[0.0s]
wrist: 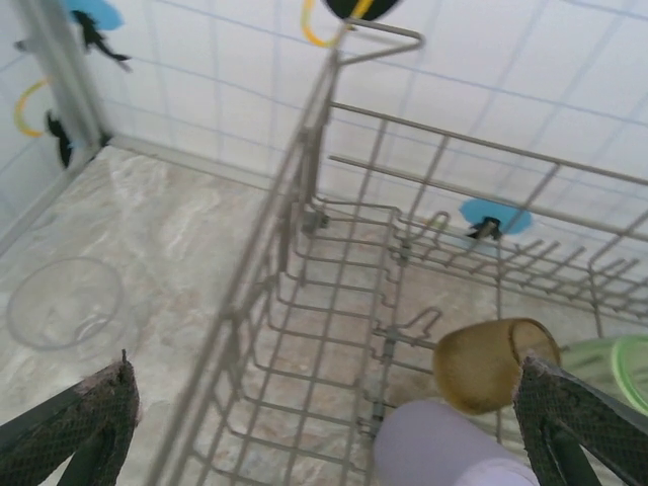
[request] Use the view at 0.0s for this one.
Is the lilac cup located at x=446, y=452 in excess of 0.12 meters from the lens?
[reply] yep
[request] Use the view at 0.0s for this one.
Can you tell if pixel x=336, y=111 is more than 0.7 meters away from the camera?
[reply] nope
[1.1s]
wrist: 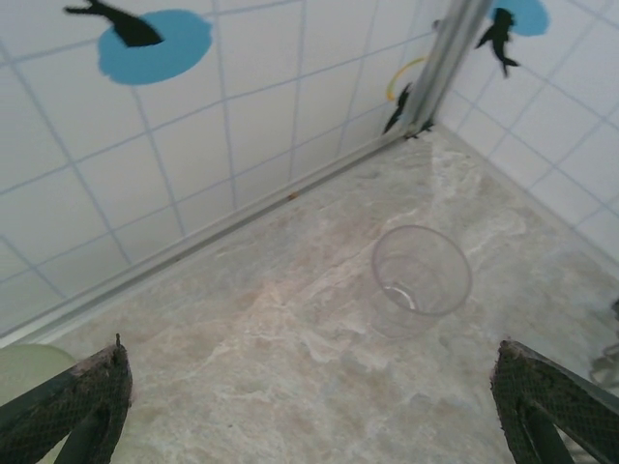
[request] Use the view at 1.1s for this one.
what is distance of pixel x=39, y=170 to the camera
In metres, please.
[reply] 0.27
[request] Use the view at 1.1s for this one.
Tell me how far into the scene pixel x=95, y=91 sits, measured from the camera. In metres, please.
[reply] 0.26
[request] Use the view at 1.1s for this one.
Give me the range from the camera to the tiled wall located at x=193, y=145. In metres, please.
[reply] 0.35
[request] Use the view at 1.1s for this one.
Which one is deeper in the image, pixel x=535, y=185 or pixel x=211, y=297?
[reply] pixel x=535, y=185
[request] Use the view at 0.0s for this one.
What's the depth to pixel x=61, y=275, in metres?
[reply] 0.42
